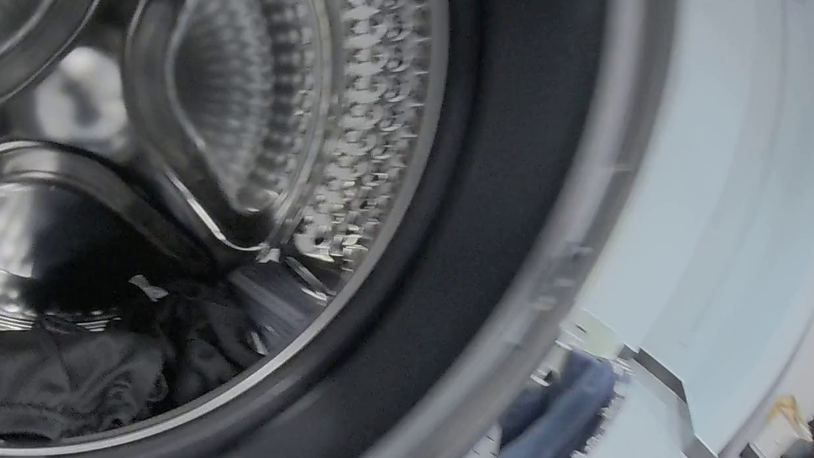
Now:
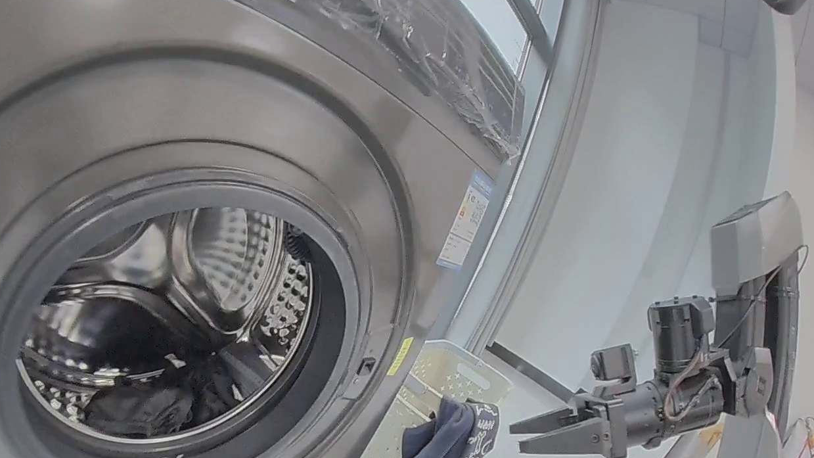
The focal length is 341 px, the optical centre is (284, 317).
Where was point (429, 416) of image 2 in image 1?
[545, 379]
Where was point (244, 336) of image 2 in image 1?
[270, 253]
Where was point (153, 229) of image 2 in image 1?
[101, 50]
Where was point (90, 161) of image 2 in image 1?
out of view
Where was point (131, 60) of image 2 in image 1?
out of view
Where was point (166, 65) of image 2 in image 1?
out of view
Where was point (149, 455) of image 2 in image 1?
out of view
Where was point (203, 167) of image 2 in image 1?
out of view
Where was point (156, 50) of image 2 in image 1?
out of view
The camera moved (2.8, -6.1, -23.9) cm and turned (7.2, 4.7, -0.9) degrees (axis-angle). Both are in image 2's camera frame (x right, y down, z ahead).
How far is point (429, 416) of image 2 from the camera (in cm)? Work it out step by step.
Same point in image 1: (545, 379)
Lens distortion: too large to triangulate
Depth ≈ 64.8 cm
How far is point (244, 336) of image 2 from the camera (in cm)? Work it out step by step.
Same point in image 1: (270, 253)
Lens distortion: small
With the camera's turn undone = (270, 253) rotated by (-7.2, -4.7, 0.9) degrees = (243, 296)
Parallax in y = 296 - 336 = -40 px
Pixels from centre = 296 - 317 = -21 px
Depth = (focal length × move down - pixels from centre × move ahead) / parallax = (341 × (-6.1) - (-21) × (-23.9)) / (-40) = (-2080.1 - 501.9) / (-40) = -2582 / (-40) = 64.5 cm
